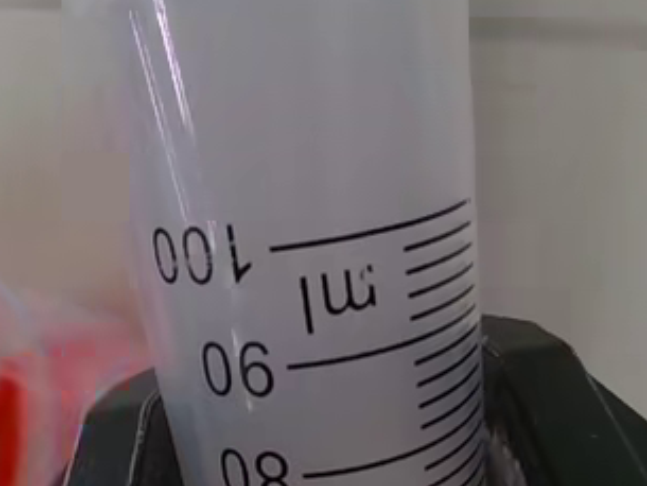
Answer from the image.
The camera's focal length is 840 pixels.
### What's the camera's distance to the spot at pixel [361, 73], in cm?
7.1 cm.

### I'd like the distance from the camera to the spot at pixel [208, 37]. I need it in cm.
7.0 cm.

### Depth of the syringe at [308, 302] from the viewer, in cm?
7.0 cm.

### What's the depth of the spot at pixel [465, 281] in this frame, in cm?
7.7 cm.

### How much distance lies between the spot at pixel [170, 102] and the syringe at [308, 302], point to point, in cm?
2.0 cm.

